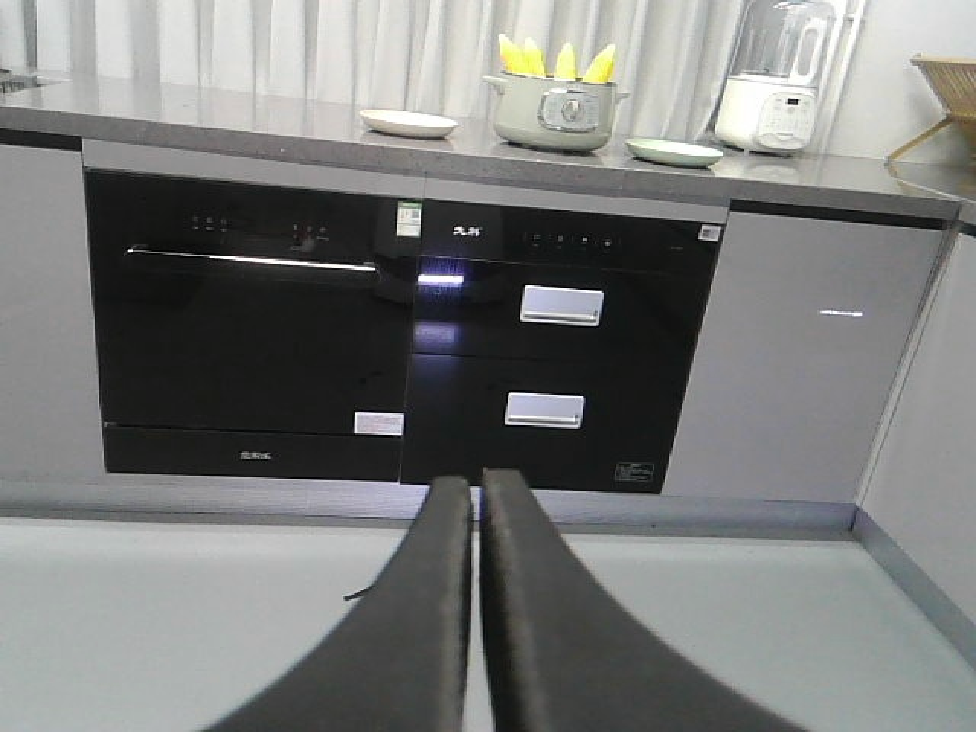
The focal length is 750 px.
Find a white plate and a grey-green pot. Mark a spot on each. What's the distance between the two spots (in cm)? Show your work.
White plate: at (409, 124), depth ≈ 144.7 cm
Grey-green pot: at (557, 112), depth ≈ 144.2 cm
Offset across the image ≈ 28.3 cm
Depth offset = 144.7 - 144.2 = 0.5 cm
Distance = √(offset across the image² + depth offset²) = √(28.3² + 0.5²) = 28.3 cm
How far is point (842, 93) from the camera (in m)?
2.040
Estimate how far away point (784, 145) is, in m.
1.873
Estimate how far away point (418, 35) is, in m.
1.893
